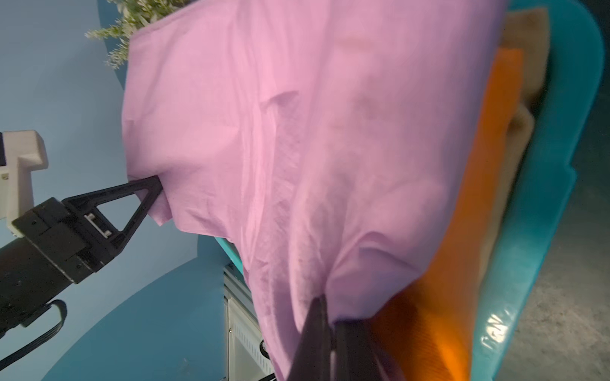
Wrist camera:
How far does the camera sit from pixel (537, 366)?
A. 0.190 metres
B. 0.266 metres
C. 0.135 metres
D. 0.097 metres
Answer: A.
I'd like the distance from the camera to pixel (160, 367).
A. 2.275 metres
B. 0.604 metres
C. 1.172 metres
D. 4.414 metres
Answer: B.
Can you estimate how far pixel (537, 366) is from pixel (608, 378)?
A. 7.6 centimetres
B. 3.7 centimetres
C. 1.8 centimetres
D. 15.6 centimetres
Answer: B.
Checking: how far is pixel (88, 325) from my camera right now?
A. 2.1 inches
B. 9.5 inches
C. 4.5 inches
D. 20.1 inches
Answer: D.
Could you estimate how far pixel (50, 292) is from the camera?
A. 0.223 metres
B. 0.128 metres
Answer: A.
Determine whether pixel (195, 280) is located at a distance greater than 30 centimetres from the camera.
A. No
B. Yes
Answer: B.
